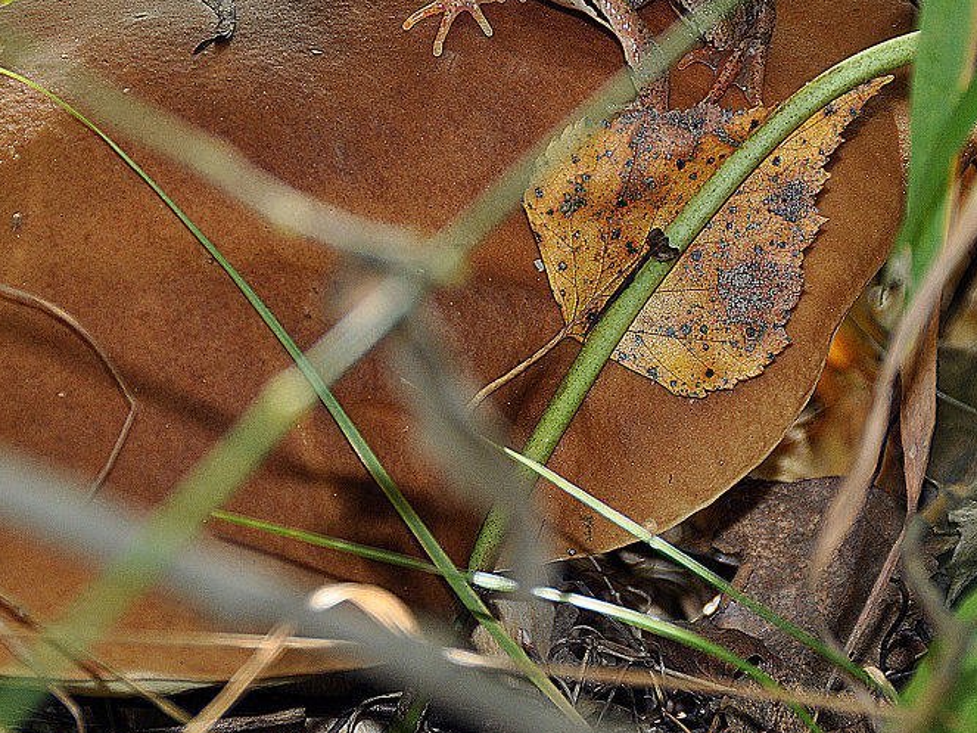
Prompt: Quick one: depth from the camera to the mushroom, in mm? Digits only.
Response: 197

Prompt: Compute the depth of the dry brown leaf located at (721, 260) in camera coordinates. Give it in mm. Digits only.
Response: 212

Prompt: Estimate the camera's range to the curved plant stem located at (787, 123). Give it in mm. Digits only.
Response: 199

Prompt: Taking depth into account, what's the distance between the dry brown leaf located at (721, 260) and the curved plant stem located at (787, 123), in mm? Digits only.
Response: 24

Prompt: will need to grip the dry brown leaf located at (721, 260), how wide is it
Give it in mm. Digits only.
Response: 40

